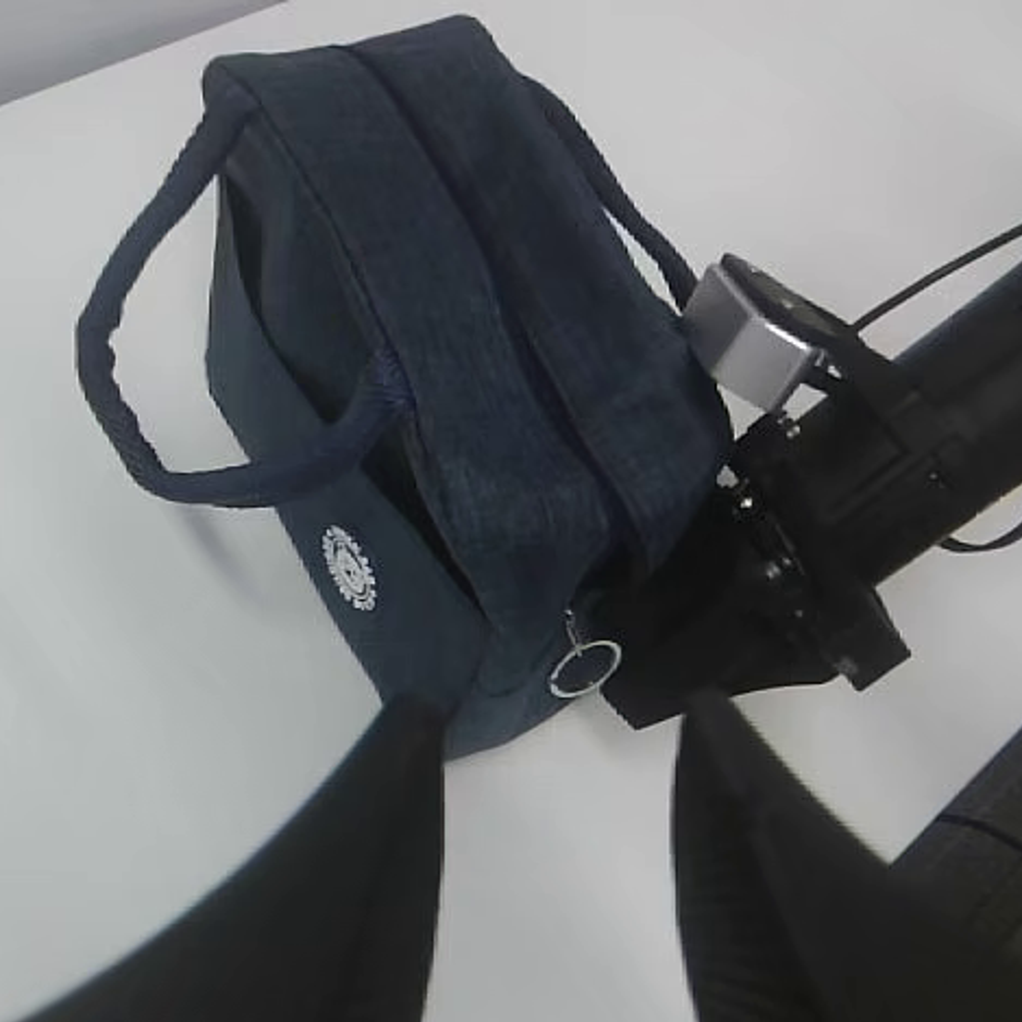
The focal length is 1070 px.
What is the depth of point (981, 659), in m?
0.493
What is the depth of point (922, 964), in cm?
7.0
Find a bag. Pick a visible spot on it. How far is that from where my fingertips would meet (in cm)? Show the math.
Where the fingertips would meet: at (561, 770), depth ≈ 12.0 cm
Bag: at (476, 415), depth ≈ 28.3 cm
Ahead = object depth - fingertip depth = 28.3 - 12.0 = 16.3 cm
Right of the fingertips ≈ -2.0 cm
Down from the fingertips ≈ -5.1 cm
Total distance = √(ahead² + right² + down²) = √(16.3² + (-2.0)² + (-5.1)²) = 17.2 cm
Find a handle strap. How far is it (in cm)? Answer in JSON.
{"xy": [258, 484], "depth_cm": 29.2}
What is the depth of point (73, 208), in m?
0.546
